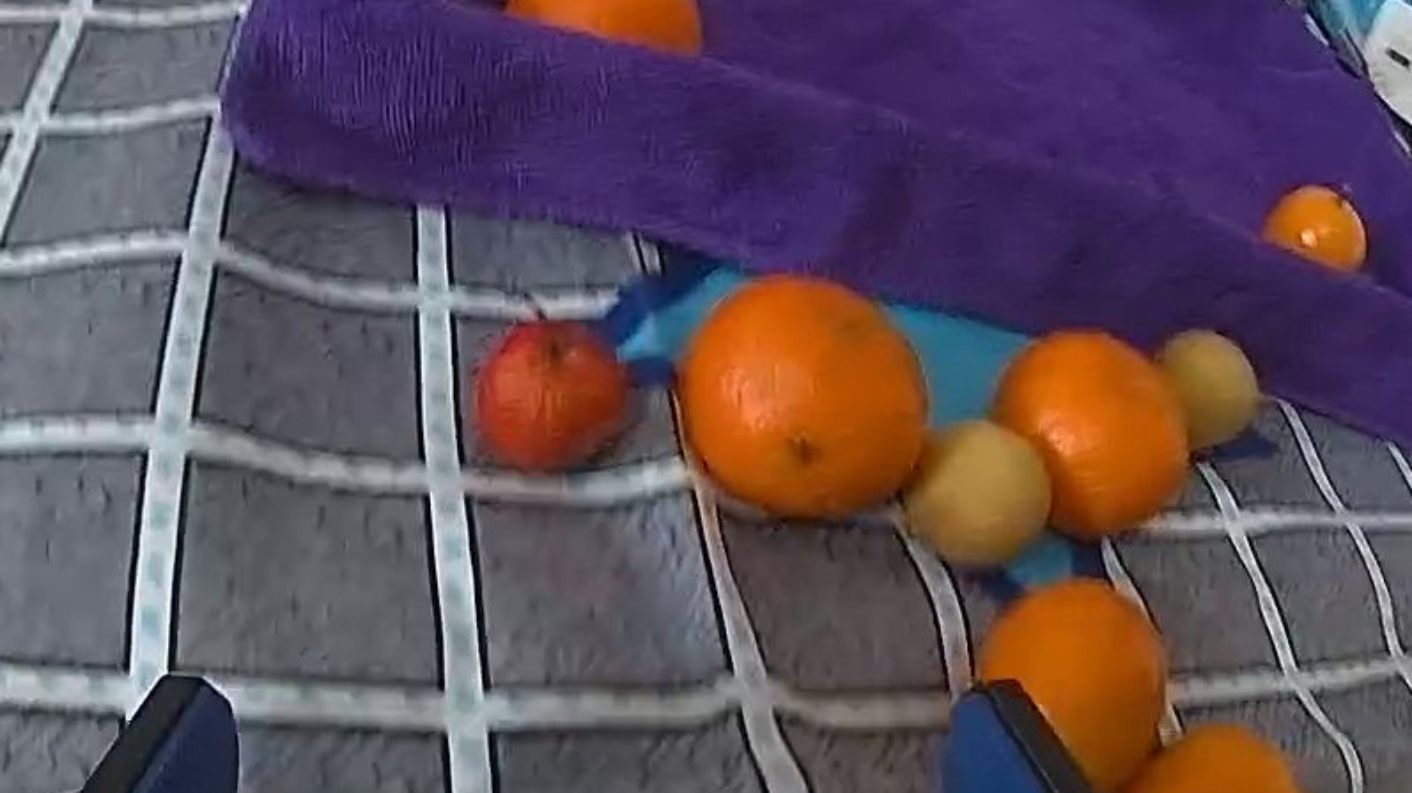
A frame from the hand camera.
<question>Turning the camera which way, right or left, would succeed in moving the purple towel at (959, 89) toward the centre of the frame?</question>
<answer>Right.</answer>
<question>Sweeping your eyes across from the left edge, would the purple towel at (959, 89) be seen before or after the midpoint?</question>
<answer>After.</answer>
